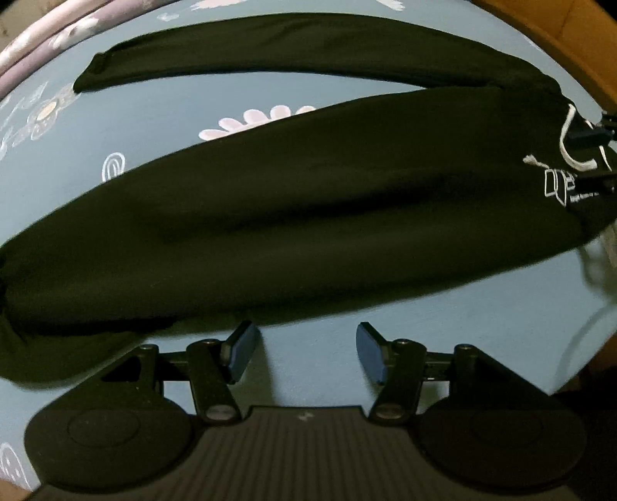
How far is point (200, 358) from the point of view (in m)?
0.091

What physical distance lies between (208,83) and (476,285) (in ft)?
1.133

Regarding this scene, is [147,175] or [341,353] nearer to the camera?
[341,353]

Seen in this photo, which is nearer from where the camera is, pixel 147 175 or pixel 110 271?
pixel 110 271

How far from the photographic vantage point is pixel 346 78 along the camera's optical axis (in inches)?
11.18

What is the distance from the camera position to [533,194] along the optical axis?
20.3 cm

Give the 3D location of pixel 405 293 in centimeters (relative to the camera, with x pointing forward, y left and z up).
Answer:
(17.2, -6.2, -2.1)

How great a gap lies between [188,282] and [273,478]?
0.143 metres

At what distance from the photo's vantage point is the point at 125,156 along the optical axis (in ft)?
0.773

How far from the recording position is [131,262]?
17.5 cm

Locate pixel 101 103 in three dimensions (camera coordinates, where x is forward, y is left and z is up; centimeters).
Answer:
(28.7, 29.1, 22.2)

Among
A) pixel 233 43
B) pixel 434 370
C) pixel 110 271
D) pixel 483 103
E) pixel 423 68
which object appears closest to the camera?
pixel 434 370

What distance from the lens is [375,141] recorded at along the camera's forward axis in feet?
0.737

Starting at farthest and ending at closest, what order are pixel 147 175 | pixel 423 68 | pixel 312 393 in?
pixel 423 68
pixel 147 175
pixel 312 393

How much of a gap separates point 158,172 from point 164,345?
0.137 m

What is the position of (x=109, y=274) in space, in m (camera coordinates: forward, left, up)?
(0.169, 0.138, -0.010)

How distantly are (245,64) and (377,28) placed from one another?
240 millimetres

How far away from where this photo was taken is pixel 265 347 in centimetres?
15.8

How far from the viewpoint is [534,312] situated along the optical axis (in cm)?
16.3

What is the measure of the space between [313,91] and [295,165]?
0.127 metres

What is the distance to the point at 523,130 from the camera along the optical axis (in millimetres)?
239

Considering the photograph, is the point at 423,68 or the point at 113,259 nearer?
the point at 113,259

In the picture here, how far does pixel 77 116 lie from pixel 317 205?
392mm
